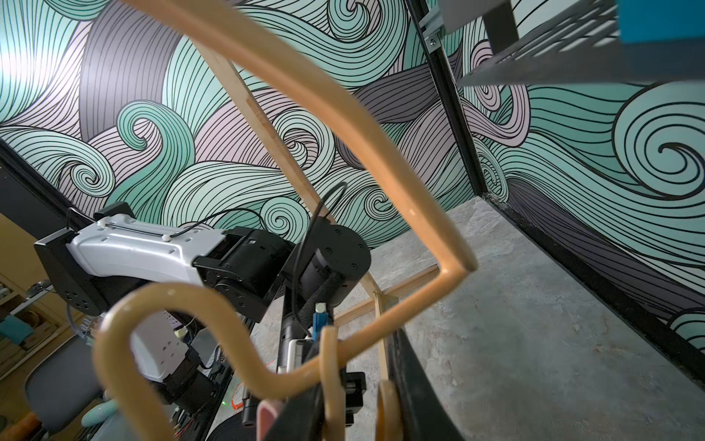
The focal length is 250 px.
how far away is pixel column 633, row 156 from the camera in this shot
a. 24.4 cm b. 39.3 cm
a

Tell me how far it is between pixel column 611, row 399 and pixel column 413, row 57.
a. 33.4 cm b. 62.7 cm c. 117.8 cm
b

Judging from the image, how far is pixel column 384, row 222 from pixel column 633, row 156?
a. 27.2 cm b. 52.9 cm c. 14.0 cm d. 102.9 cm
b

Report the depth value at pixel column 384, row 222.
a. 36.7 cm b. 73.1 cm
b

which is deeper pixel column 499, row 383 or pixel column 413, row 57
a. pixel column 499, row 383 b. pixel column 413, row 57
b

